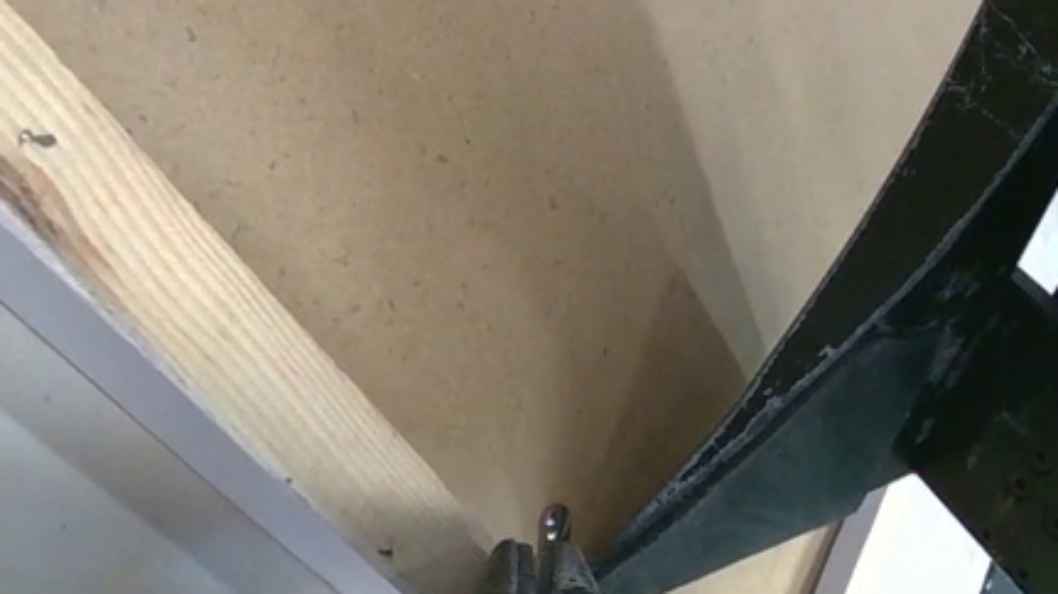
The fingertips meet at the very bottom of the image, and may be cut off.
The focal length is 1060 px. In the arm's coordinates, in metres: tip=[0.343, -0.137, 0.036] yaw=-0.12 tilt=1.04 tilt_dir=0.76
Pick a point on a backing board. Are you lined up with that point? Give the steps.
Backing board: at (411, 92)
Going straight down, the gripper lands at: (410, 540)
Error right in the picture ≈ -0.009 m
Error up in the picture ≈ 0.066 m
Picture right, in the arm's axes = (cos(yaw), sin(yaw)) = (cos(-0.12), sin(-0.12)) = (0.993, -0.120)
Picture up, in the arm's axes = (-sin(yaw), cos(yaw)) = (0.120, 0.993)
Move = error right × picture right + error up × picture up = -0.009 × (0.993, -0.120) + 0.066 × (0.120, 0.993) = (-0.001, 0.067) m
Goal = tip + move = (0.343, -0.137) + (-0.001, 0.067) = (0.342, -0.070) m
Distance to move = √((-0.001)² + 0.067²) = 0.067 m
Lined up (within 0.02 m)? 0.067 ≥ 0.02, so no
